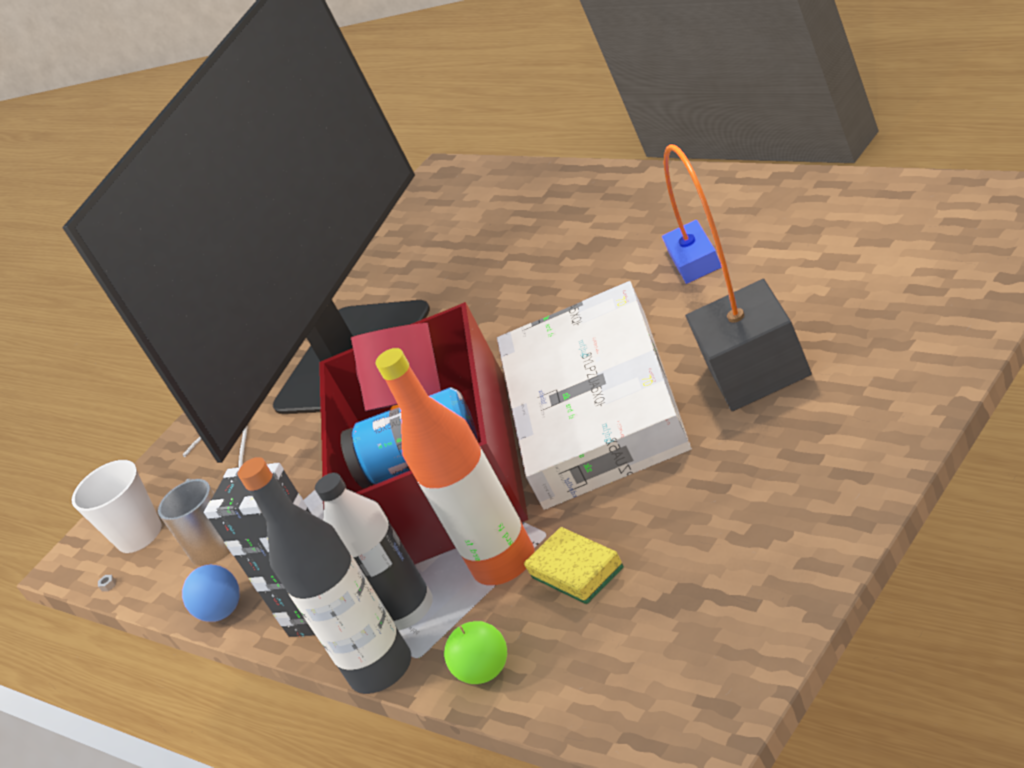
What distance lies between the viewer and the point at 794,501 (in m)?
1.934

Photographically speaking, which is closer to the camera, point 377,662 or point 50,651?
point 377,662

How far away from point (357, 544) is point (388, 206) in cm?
76.3

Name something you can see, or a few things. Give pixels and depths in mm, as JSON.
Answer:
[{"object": "bottle", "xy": [376, 551], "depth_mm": 1968}, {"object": "mug", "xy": [412, 349], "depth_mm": 2142}]

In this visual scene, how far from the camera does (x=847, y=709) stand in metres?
2.542

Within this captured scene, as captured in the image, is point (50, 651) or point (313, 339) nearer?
point (313, 339)

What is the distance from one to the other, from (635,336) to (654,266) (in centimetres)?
22.7

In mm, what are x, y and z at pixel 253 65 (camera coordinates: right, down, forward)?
(-331, -408, 2354)

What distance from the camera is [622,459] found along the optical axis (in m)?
2.064

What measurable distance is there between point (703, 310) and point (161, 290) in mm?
642

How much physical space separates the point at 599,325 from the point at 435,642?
46.8 cm

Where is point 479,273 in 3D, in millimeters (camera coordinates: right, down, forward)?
(-45, -153, 2552)

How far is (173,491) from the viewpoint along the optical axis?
89.82 inches

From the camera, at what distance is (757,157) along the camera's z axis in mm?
3731

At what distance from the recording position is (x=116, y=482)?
2.384 metres

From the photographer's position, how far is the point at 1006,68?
3.636 metres

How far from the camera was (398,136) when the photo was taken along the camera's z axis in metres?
4.497

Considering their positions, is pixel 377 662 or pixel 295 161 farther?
pixel 295 161
